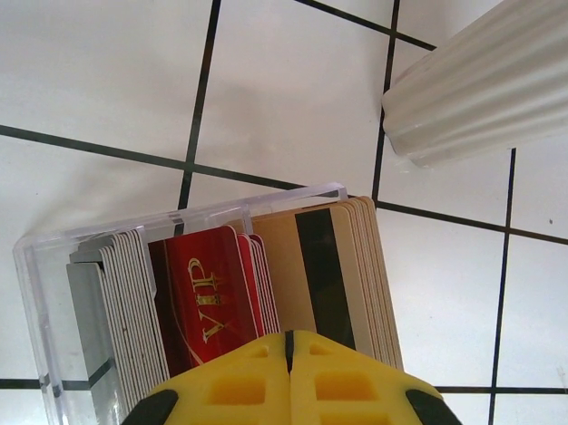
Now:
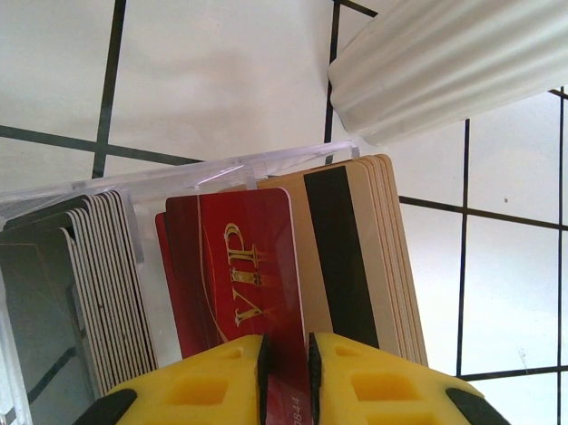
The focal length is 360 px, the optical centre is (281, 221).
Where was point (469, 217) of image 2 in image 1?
[511, 236]
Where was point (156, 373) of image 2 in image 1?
on the gripper
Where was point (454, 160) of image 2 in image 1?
[498, 182]
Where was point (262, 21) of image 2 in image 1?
[325, 56]
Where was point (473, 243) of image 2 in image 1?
[514, 261]
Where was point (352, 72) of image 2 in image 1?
[405, 103]
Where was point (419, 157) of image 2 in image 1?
[464, 178]
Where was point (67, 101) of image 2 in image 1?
[164, 128]
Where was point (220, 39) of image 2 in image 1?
[288, 73]
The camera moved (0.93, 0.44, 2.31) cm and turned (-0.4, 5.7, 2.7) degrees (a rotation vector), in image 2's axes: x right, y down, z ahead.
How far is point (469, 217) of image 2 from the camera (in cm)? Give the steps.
In image 1: (511, 236)
Lens distortion: small
Corrected for the turn = (511, 236) rotated by (0.4, -5.7, -2.7) degrees = (464, 223)
Parallax in y = 223 - 217 = 6 px, too small to triangulate
Depth by eye ≈ 21.9 cm
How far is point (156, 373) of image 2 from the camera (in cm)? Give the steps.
In image 1: it moves with the camera, so can't triangulate
Depth by eye ≈ 7.0 cm
